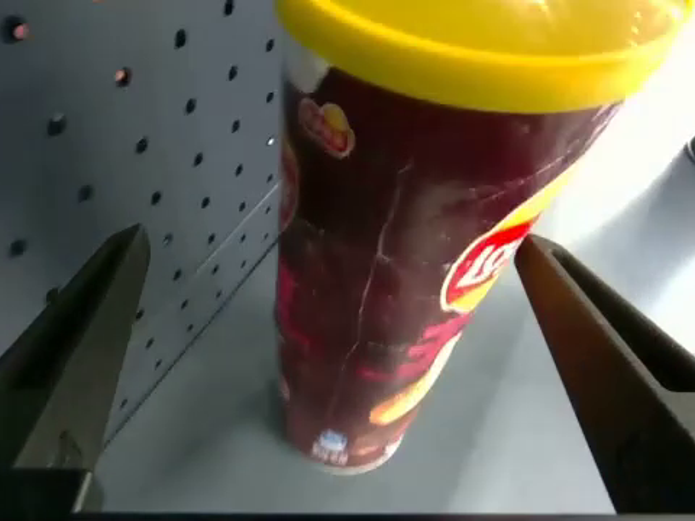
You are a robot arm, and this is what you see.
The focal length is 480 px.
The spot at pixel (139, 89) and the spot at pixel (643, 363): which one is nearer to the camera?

the spot at pixel (643, 363)

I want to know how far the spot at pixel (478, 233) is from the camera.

0.093 m

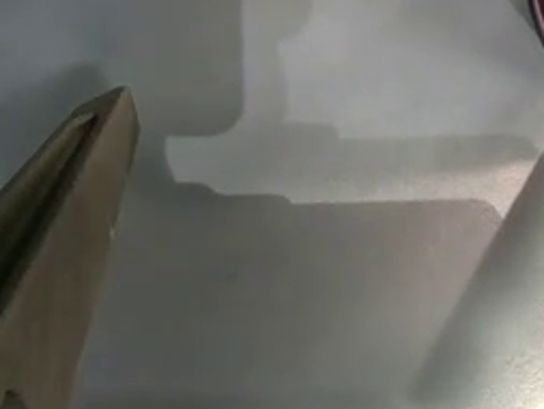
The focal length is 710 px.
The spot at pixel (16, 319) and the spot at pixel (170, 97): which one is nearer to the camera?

the spot at pixel (16, 319)

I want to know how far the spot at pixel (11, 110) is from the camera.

0.142 m

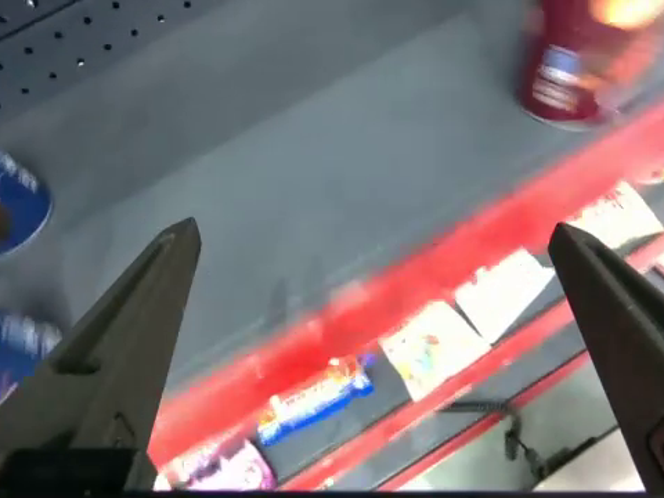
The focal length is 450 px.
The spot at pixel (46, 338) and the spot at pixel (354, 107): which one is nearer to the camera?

the spot at pixel (46, 338)

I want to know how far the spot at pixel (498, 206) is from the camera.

0.247 m

